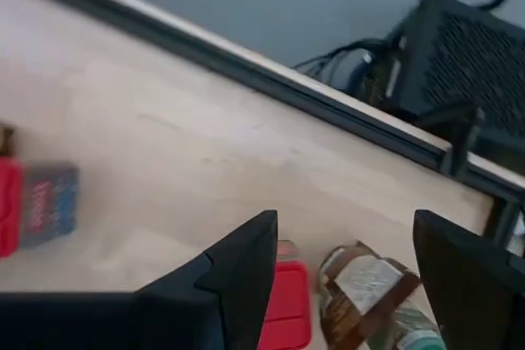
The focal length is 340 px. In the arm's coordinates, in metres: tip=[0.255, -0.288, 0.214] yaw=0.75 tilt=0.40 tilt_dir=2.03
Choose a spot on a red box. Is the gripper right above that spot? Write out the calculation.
Red box: at (281, 308)
Going straight down, the gripper lands at: (295, 188)
Gap right in the picture: about -0.015 m
Gap up in the picture: about -0.084 m
Picture right, in the arm's axes = (cos(yaw), sin(yaw)) = (cos(0.75), sin(0.75)) = (0.732, 0.682)
Picture up, in the arm's axes = (-sin(yaw), cos(yaw)) = (-0.682, 0.732)
Move = gap right * picture right + gap up * picture up = -0.015 * (0.732, 0.682) + (-0.084) * (-0.682, 0.732) = (0.046, -0.072) m
Target = tip + move = (0.255, -0.288) + (0.046, -0.072) = (0.301, -0.360) m
Length of the move = sqrt(0.046^2 + (-0.072)^2) = 0.085 m
Lined up (within 0.02 m)? 0.085 >= 0.02, so no
